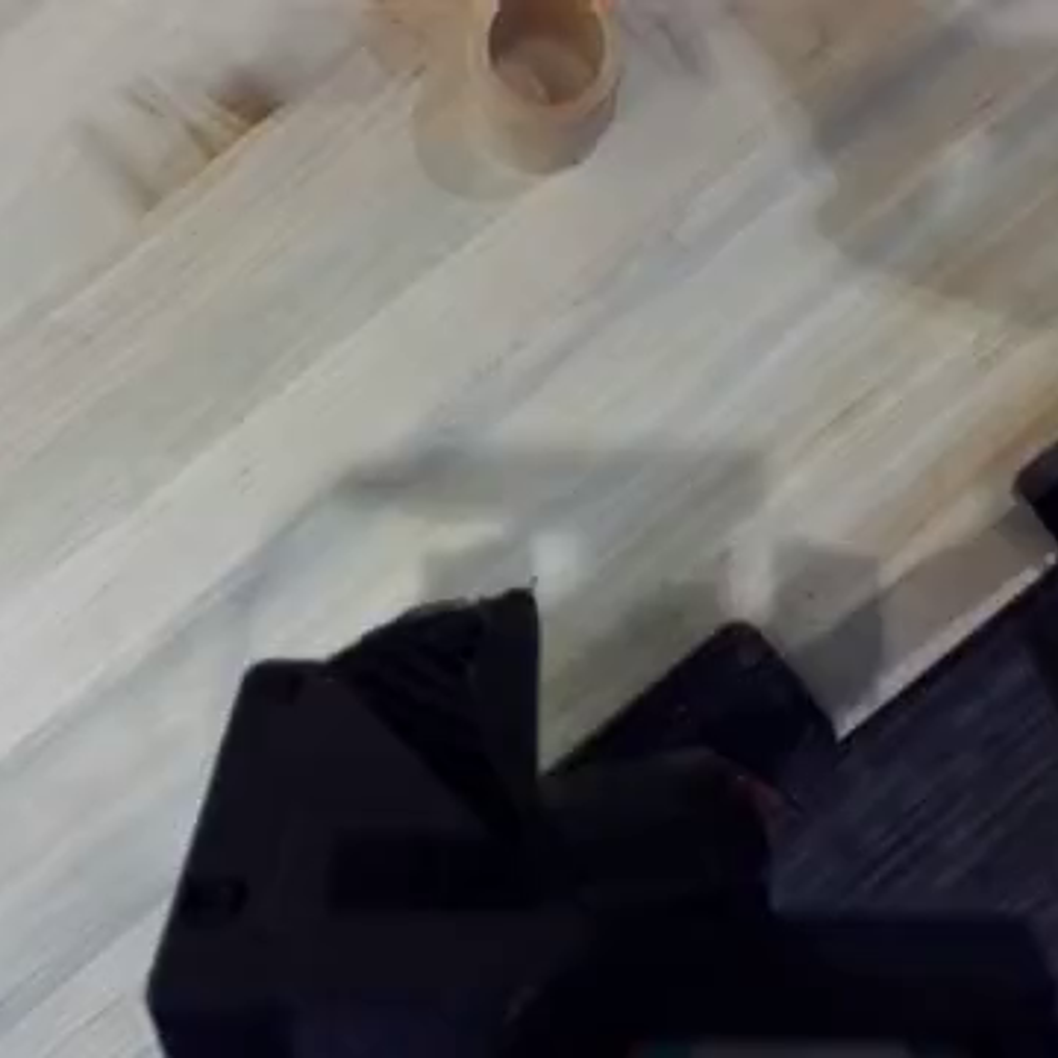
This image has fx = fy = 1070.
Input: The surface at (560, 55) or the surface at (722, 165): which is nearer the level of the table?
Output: The surface at (722, 165).
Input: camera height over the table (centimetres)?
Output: Approximately 45.4 centimeters.
